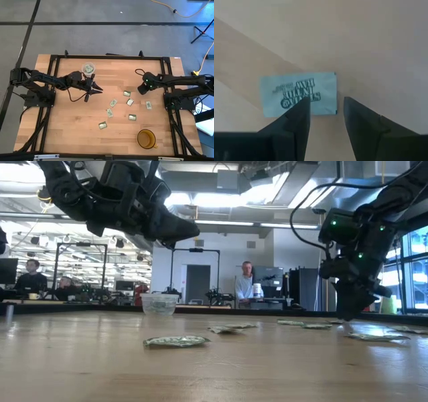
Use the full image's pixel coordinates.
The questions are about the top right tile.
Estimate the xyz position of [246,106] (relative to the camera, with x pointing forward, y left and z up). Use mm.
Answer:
(123, 65, -23)

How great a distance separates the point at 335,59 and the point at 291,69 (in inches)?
1.43

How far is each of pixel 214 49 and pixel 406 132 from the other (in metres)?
0.156

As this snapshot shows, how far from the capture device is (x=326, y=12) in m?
0.115

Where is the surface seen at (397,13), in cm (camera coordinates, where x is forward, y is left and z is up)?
(10.8, -5.6, 4.9)

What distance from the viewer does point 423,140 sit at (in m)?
0.041

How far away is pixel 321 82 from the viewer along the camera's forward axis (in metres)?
0.115

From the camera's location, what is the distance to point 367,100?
0.366ft

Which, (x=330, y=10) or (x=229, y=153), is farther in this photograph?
(x=330, y=10)

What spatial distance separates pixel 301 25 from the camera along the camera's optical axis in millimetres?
117

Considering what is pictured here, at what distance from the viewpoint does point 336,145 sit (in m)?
0.114

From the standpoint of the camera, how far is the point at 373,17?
11.0cm

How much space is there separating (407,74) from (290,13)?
0.334 feet

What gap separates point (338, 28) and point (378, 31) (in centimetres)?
3.0

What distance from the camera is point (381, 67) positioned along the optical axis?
11.0cm

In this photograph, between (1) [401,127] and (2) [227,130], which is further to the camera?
(2) [227,130]

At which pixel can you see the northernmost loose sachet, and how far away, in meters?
(299, 94), 0.116 meters

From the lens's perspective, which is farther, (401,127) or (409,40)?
(409,40)
